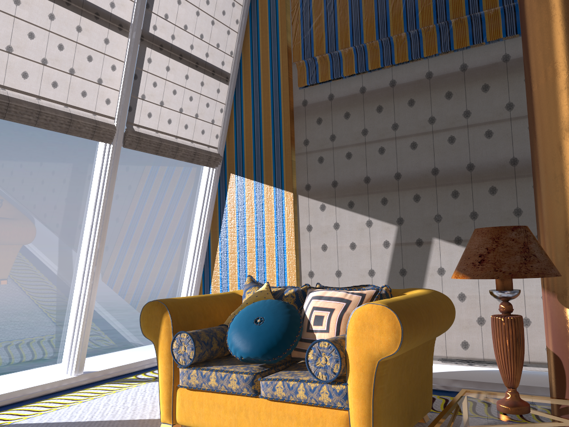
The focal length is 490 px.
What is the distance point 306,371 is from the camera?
2790mm

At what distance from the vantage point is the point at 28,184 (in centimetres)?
2486

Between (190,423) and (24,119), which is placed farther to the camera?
(24,119)

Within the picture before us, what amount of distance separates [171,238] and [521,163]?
2749cm

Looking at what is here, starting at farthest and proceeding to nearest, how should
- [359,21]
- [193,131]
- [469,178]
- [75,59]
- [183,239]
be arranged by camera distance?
[183,239]
[193,131]
[359,21]
[469,178]
[75,59]

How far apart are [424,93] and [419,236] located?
1319 mm

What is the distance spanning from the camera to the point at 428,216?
448 cm

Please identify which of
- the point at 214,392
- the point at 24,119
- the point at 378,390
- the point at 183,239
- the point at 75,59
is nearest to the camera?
the point at 378,390

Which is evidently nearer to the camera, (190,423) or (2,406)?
(190,423)

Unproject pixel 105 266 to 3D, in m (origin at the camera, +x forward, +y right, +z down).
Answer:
(27.29, -10.48, 2.62)

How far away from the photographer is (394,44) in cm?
467

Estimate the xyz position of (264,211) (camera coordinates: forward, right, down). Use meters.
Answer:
(5.36, -0.34, -0.08)

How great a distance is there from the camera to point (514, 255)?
200 centimetres

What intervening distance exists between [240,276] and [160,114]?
6.27 ft

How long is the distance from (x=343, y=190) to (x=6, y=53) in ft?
9.99

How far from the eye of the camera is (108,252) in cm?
2742

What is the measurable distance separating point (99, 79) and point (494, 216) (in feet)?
11.7

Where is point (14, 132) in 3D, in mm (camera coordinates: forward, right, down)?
(24742, -14077, -4350)

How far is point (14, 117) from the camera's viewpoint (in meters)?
3.63

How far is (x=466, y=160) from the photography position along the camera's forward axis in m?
4.34

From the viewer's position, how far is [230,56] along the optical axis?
5.54m

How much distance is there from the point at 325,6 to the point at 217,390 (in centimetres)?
386

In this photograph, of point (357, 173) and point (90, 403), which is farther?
point (357, 173)
